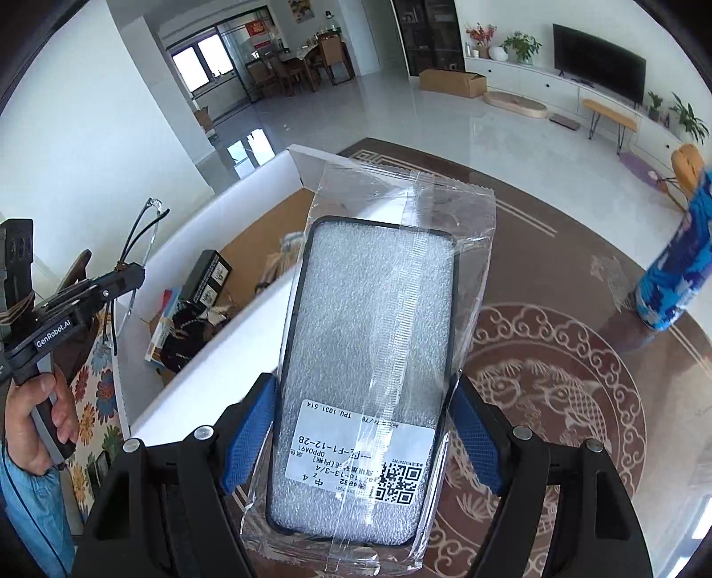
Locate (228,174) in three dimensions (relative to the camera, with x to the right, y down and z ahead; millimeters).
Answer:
(-1136, -1122, 1977)

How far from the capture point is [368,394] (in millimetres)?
113

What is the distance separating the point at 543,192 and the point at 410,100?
169.9cm

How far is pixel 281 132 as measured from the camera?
224.2cm

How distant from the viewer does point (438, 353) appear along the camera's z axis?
0.118 metres

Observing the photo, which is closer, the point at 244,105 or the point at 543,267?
the point at 543,267

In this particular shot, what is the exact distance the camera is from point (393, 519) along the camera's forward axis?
0.096 metres

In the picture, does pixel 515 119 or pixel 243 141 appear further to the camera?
pixel 243 141

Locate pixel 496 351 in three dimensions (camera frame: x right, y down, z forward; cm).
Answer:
(15.9, 5.5, 28.6)

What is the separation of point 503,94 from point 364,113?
137.4 cm

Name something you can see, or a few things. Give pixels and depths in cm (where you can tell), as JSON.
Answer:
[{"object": "pale fish medallion", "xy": [548, 400], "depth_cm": 23.9}, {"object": "bagged phone case", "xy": [374, 356], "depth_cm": 11.8}, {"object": "worktop", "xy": [556, 276], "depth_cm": 31.3}, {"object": "blue patterned bottle", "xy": [677, 267]}]

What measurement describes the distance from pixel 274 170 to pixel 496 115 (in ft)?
7.240

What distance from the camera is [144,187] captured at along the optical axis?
140.7 centimetres

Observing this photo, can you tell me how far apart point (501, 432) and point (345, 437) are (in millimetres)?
64

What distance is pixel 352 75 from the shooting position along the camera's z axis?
302.2 centimetres

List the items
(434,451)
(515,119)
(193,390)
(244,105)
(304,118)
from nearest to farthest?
(434,451) → (193,390) → (515,119) → (304,118) → (244,105)

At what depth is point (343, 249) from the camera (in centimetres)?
13.5

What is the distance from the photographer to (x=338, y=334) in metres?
0.121
